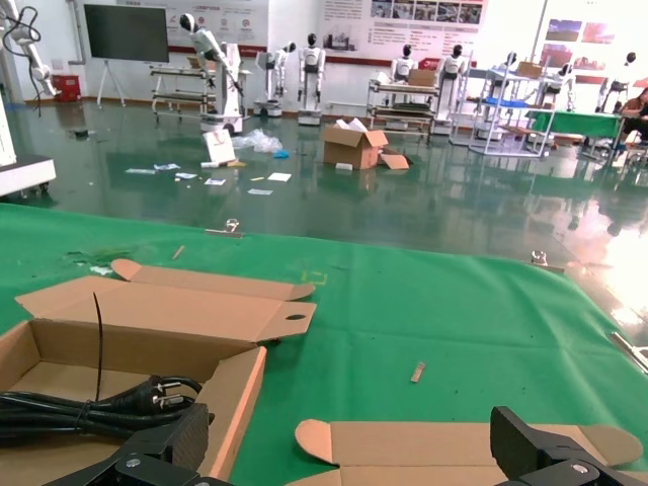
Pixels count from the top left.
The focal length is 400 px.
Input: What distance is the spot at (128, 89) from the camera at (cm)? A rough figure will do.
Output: 565 cm
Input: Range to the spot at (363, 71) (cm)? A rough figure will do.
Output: 548 cm
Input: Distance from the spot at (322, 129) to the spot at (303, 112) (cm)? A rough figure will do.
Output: 38 cm
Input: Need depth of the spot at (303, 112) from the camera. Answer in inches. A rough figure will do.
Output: 222 in
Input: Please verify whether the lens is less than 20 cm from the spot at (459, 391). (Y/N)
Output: N
